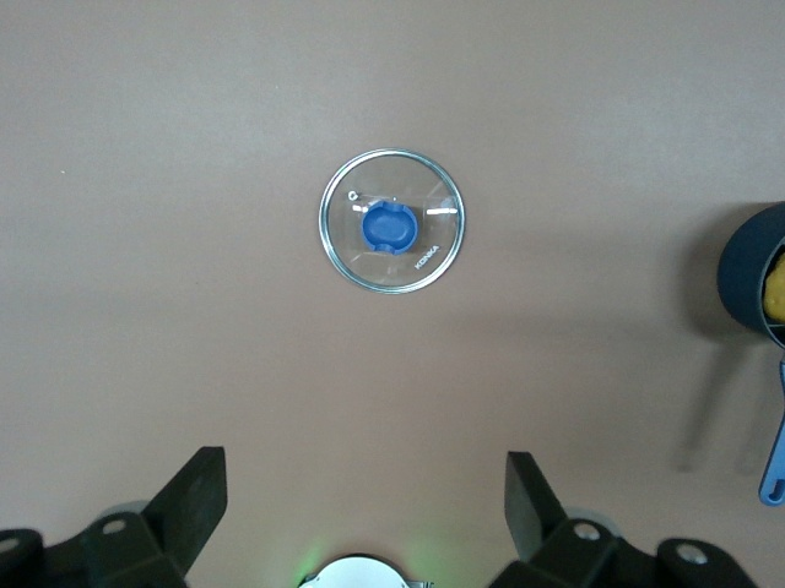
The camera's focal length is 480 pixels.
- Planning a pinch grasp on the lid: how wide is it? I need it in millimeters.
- approx. 172 mm
